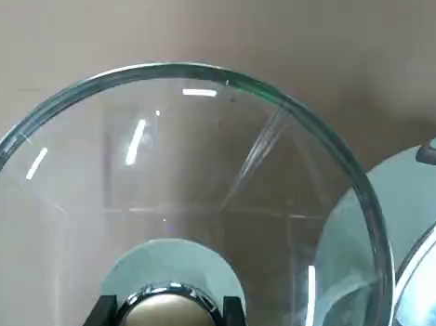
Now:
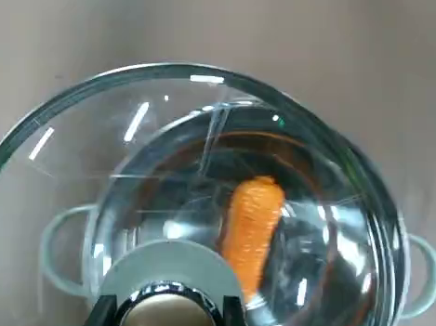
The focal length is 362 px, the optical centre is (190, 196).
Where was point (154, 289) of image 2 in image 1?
moved
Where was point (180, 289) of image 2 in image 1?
moved
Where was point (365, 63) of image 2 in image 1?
out of view
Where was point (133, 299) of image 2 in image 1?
moved
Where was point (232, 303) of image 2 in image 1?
on the gripper
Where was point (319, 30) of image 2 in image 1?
out of view
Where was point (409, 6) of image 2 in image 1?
out of view
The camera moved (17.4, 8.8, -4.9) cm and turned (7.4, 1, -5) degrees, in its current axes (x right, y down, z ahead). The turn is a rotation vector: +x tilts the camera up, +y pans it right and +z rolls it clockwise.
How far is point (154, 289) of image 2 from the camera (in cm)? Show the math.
Same point in image 1: it moved, so can't triangulate
Estimated depth ≈ 13.2 cm
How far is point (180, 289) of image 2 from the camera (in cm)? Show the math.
Same point in image 1: it moved, so can't triangulate
Estimated depth ≈ 13.3 cm
